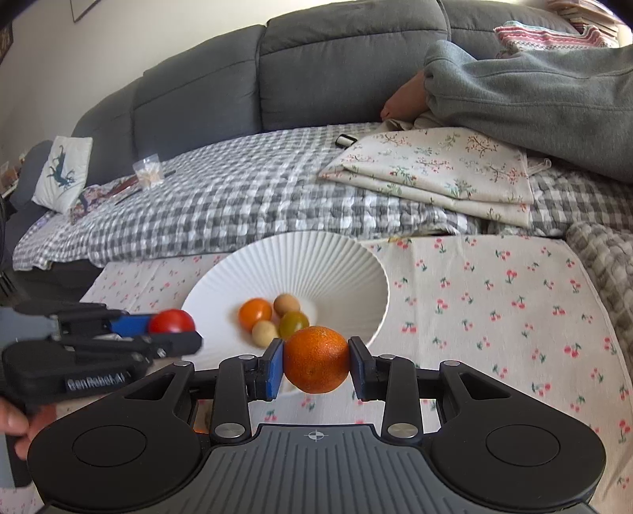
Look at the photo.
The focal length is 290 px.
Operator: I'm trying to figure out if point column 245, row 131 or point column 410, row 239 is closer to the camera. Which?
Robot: Point column 410, row 239.
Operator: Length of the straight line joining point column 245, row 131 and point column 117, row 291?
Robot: 653 millimetres.
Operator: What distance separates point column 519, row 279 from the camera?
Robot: 260 millimetres.
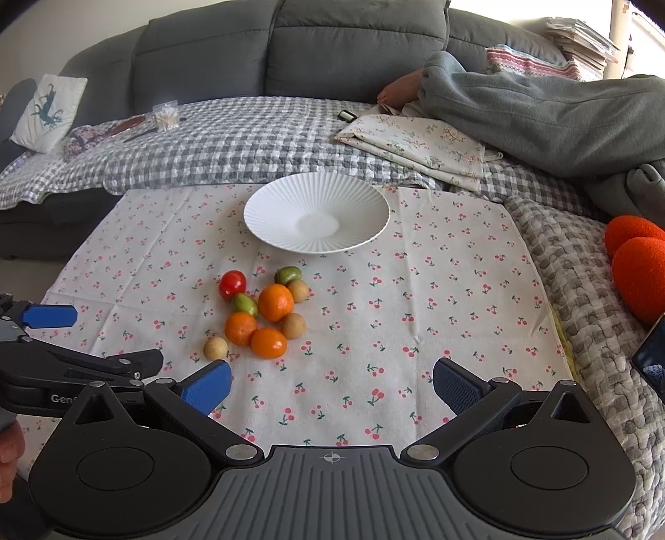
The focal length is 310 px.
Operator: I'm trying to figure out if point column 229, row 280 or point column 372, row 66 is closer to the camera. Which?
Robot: Point column 229, row 280.
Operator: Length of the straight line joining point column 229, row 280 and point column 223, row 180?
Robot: 301 millimetres.
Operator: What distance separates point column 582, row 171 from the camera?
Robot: 460 millimetres.
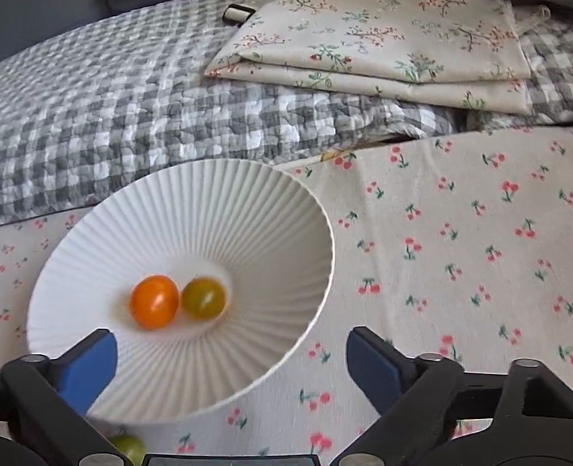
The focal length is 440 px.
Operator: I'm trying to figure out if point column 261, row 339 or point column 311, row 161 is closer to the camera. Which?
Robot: Point column 261, row 339.
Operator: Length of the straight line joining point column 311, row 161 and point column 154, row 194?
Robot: 130 millimetres.
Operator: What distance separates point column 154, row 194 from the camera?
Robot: 347 millimetres.
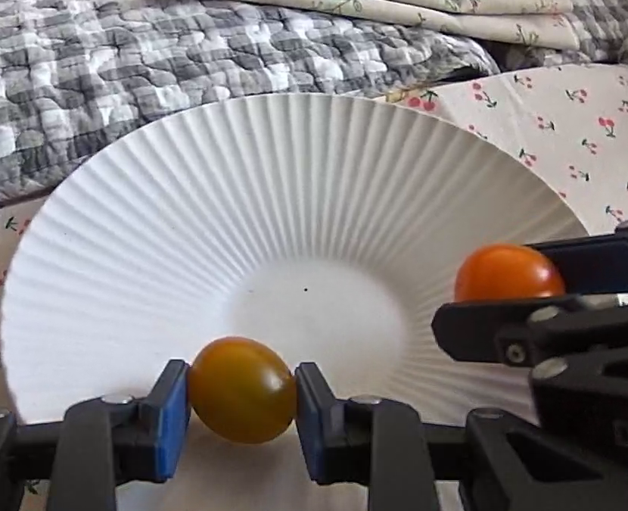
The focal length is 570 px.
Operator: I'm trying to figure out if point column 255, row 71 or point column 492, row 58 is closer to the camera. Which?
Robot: Point column 255, row 71.
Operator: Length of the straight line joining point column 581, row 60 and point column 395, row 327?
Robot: 311 millimetres.
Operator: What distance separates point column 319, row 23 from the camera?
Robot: 332 millimetres.
